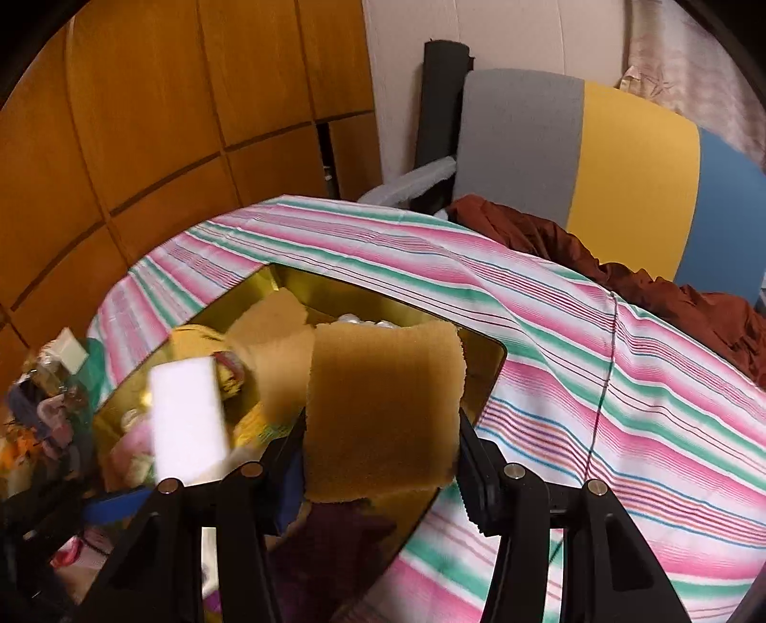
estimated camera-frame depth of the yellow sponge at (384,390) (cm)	10
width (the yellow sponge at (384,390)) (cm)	5
